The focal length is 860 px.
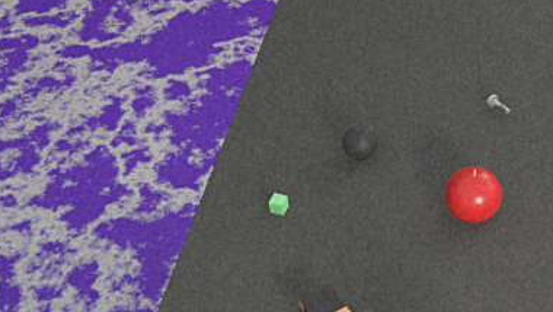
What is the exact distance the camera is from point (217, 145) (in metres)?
2.38

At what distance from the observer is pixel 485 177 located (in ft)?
3.71

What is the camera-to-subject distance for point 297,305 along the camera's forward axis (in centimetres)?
109.7

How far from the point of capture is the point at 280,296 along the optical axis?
3.645ft

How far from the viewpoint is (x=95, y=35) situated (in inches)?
111.08

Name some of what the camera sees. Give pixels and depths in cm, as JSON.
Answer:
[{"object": "ball", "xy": [360, 142], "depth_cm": 124.2}]
